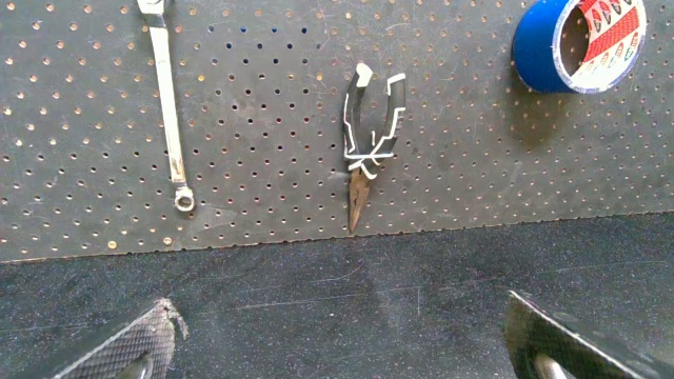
Find the gripper displacement, left-right and up-down in the camera view, that aligns it with the wrench. Answer in cm. Answer in JSON. Use signs: + is right and down.
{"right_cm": -15.2, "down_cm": -4.6}
distance gripper fingertips→the tape roll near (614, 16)? Answer in cm. Answer in JSON.
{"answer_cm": 37.2}
Side of the pegboard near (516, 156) with respect to the end effector: left or right? Answer in JSON.
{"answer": "right"}
